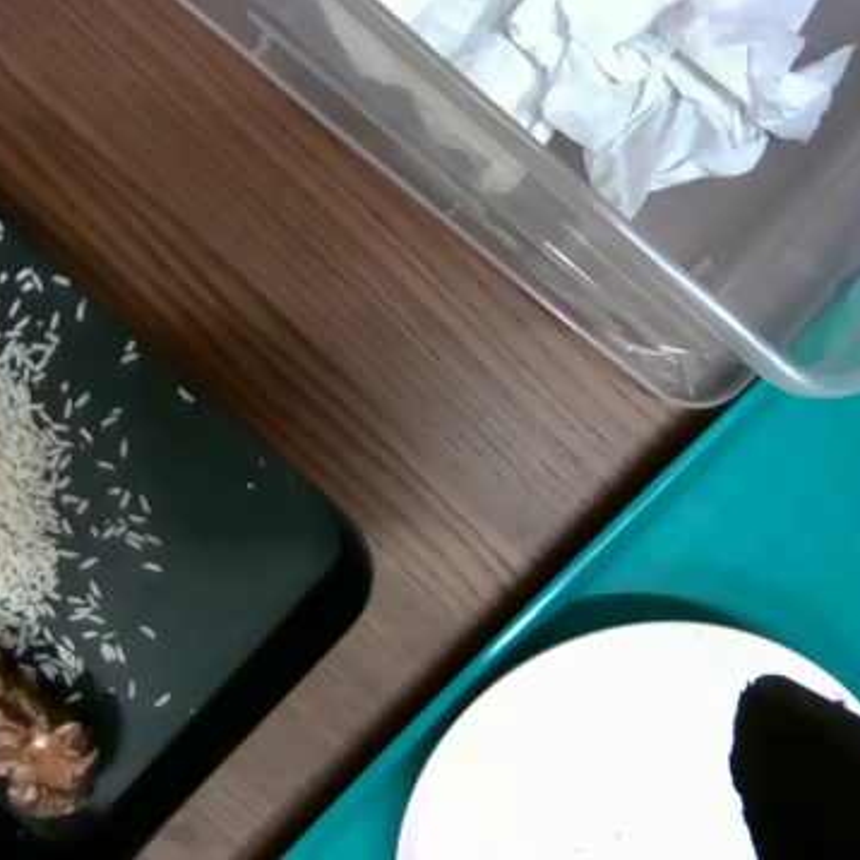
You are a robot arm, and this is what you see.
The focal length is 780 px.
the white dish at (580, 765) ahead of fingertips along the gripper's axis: 5.4 inches
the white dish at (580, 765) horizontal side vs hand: Right
